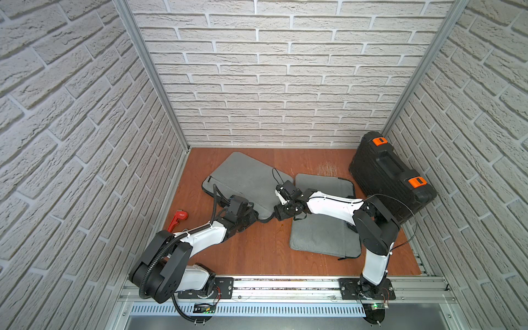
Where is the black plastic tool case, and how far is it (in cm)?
(377, 170), 87.7 cm
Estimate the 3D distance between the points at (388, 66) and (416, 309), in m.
0.979
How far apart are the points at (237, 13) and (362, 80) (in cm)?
61.9
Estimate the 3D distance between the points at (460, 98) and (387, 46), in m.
0.344
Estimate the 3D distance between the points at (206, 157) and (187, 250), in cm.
80.5
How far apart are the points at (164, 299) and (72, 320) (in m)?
0.389
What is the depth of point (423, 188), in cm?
72.1
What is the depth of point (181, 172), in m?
1.134
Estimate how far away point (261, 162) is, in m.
1.131
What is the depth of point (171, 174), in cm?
111.8
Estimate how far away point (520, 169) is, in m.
0.537
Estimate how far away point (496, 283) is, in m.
0.597
